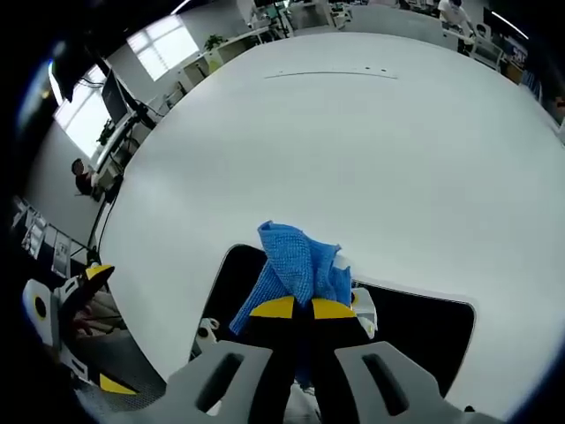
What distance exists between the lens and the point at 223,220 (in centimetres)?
19.2

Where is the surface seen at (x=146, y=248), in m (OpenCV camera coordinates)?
(-0.225, 0.051, 0.216)

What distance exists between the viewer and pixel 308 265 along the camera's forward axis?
0.358 ft

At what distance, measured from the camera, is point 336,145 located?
0.641 ft

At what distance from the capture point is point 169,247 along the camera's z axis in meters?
0.200

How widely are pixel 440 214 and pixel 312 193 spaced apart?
4.95 inches

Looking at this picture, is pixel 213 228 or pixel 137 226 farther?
pixel 137 226

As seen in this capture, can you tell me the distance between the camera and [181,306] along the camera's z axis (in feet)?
0.523

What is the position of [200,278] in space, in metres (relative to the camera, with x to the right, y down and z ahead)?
(-0.095, 0.066, 0.168)

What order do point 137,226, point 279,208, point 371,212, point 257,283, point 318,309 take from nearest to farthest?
point 318,309
point 257,283
point 371,212
point 279,208
point 137,226

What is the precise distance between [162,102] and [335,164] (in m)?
4.774

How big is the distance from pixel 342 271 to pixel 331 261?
0.041ft

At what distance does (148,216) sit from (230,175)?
177 millimetres

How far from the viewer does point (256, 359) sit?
5.1 cm

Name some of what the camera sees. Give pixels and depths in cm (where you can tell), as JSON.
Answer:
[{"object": "blue cloth", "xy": [296, 265], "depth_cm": 10.9}, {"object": "mirror", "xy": [424, 331]}]

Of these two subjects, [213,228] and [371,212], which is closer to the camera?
[371,212]

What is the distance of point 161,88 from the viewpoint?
8.702 feet

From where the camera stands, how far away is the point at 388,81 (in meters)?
0.240
